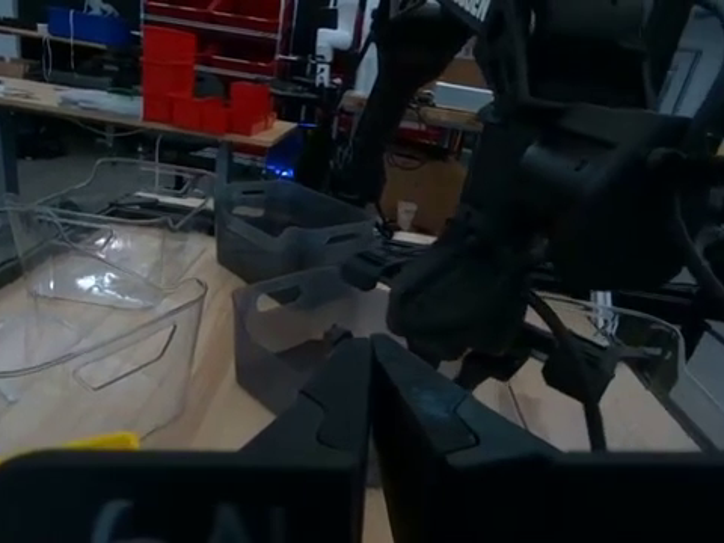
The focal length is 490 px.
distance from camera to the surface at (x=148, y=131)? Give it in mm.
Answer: Approximately 2060 mm.
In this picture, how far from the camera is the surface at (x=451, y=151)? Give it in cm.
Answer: Approximately 277.6 cm.
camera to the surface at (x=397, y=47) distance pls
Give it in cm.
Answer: Approximately 46.3 cm.
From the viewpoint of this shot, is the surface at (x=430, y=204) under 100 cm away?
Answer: No.
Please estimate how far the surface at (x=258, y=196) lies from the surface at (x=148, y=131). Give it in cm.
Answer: Approximately 162.5 cm.
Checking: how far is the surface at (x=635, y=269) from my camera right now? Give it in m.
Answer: Approximately 0.231 m.
